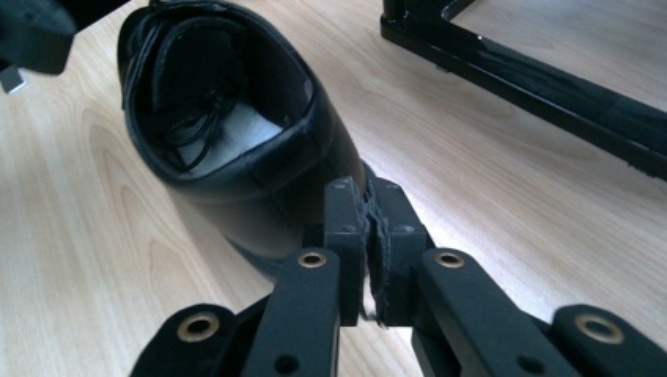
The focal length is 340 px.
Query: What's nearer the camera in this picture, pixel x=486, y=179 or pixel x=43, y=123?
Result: pixel x=486, y=179
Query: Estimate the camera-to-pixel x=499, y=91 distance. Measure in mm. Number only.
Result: 217
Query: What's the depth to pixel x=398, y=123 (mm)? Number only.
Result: 225
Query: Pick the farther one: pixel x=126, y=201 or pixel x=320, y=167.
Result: pixel x=126, y=201
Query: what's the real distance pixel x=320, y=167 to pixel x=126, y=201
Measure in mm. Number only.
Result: 199
